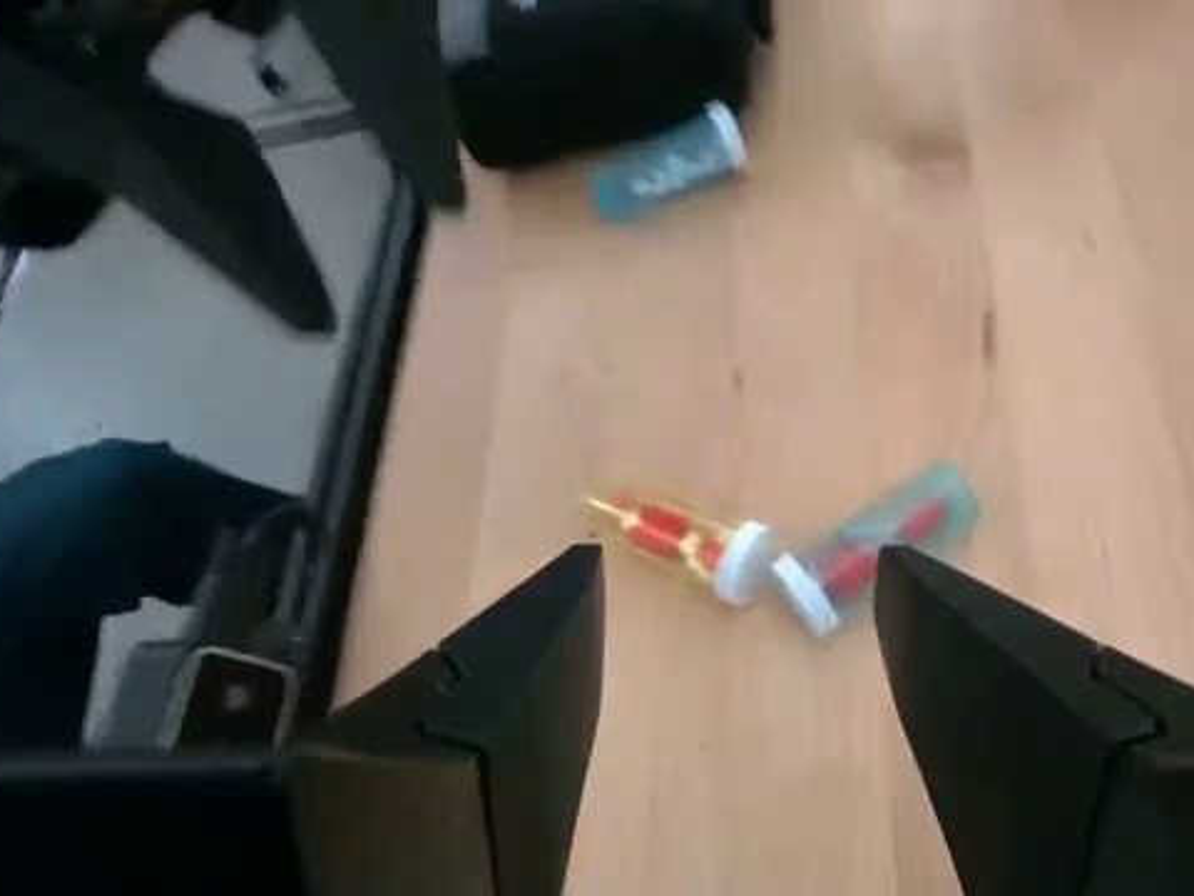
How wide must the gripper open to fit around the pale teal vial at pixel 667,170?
2.6 cm
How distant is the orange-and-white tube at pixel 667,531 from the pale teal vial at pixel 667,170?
15.3 cm
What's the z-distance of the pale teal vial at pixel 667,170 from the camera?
33.3 cm
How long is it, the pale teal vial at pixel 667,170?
6.7 cm
